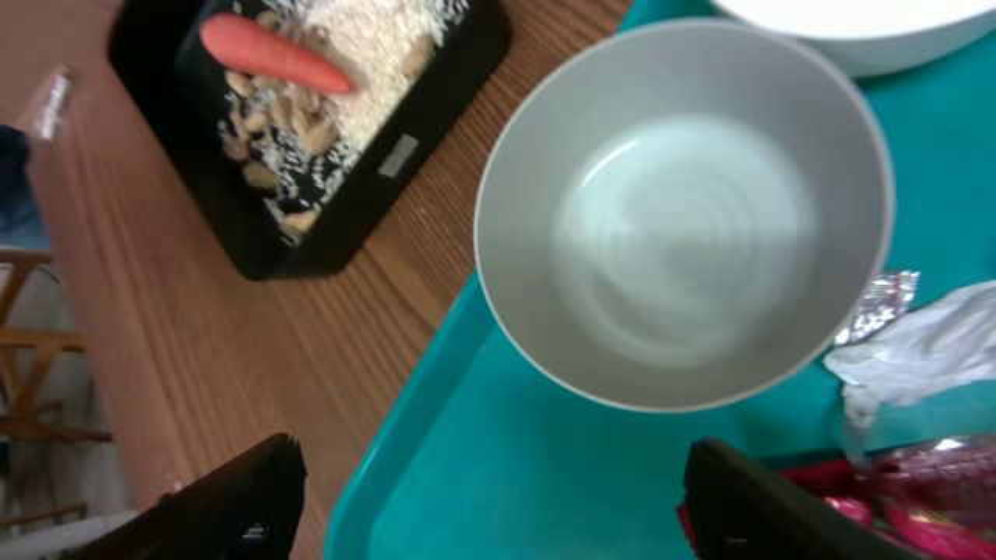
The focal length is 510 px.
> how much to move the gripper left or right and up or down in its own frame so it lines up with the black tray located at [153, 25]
Left 9.7 in / up 3.4 in
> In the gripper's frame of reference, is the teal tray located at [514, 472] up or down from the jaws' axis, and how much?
Down 3.6 in
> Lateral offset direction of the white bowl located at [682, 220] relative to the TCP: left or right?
Right
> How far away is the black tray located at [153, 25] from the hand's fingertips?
16.4 in
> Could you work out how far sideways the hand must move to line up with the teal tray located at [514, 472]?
Right 0.3 in
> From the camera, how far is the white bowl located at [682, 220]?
7.4 in
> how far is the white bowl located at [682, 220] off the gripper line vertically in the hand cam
Up 0.5 in
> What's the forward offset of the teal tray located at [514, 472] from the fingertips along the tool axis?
3.4 in
